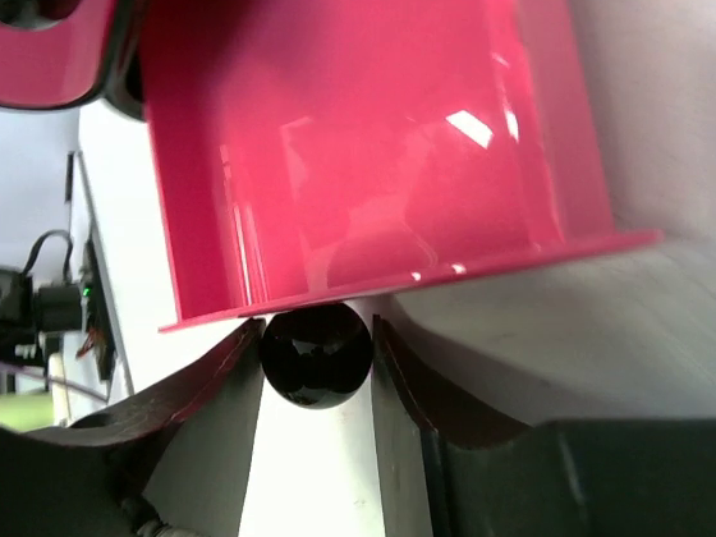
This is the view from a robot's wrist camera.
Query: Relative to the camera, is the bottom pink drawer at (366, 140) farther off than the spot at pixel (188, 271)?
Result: No
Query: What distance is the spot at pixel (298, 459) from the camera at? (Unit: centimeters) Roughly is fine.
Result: 20
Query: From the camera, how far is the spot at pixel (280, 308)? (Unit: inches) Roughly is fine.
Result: 5
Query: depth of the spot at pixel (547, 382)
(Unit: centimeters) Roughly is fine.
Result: 11
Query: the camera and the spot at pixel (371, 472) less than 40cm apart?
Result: Yes
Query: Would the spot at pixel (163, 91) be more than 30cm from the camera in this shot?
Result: No
